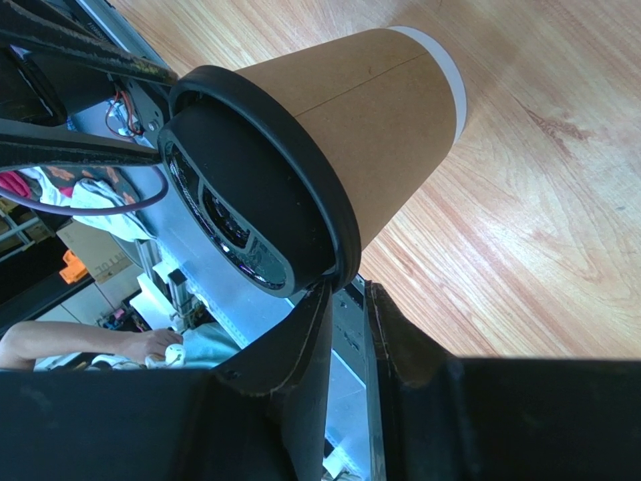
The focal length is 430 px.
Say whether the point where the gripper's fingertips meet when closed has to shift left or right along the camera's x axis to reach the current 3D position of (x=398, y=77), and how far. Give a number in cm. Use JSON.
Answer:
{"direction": "right", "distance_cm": 1.8}

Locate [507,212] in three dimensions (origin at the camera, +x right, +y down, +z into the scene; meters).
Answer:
(0.087, -0.013, 0.194)

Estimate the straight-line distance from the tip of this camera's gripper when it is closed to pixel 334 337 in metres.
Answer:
0.302

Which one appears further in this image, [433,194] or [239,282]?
[239,282]

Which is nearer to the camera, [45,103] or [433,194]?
[433,194]

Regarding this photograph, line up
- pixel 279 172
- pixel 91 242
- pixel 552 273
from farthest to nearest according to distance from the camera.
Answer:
pixel 91 242, pixel 552 273, pixel 279 172

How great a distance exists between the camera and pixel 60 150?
139 millimetres

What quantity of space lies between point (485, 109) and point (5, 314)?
4.874m

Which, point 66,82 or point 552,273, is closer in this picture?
point 552,273

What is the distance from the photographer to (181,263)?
0.810 m

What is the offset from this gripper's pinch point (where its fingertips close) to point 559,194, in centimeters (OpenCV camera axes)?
(8.8, -3.5, 1.9)

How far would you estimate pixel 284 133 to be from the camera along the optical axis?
0.118 metres

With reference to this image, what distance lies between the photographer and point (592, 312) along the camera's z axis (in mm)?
190

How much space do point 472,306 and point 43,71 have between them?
0.421m

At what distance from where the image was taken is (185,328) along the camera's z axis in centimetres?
110.4

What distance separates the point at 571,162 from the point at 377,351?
0.123 meters

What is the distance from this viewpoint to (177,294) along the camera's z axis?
910 mm

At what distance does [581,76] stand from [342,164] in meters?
0.087

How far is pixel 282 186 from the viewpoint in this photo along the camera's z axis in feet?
0.407

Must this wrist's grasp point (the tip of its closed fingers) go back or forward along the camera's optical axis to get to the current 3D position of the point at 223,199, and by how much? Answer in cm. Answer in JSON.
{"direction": "back", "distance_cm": 2.5}

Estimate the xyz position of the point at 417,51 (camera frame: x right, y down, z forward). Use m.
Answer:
(0.037, -0.072, 0.161)

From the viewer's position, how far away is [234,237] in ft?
0.504

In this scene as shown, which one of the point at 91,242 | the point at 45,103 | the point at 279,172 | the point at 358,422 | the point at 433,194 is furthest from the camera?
the point at 91,242

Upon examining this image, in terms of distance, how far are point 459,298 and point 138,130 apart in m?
0.408

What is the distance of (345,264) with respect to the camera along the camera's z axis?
0.134m

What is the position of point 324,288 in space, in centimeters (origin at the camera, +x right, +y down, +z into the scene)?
(0.2, 1.4, 13.2)

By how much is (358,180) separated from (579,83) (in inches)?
3.28
